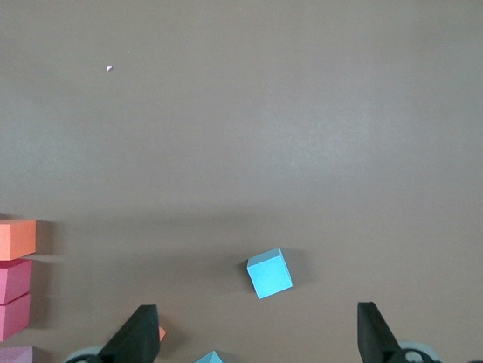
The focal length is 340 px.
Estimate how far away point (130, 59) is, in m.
0.600
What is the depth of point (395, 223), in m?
0.631
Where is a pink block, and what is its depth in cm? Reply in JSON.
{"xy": [16, 270], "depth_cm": 56.1}
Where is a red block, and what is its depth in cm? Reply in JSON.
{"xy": [14, 313], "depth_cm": 56.7}
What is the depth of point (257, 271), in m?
0.571
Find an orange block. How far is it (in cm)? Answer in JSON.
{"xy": [18, 234], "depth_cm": 55.8}
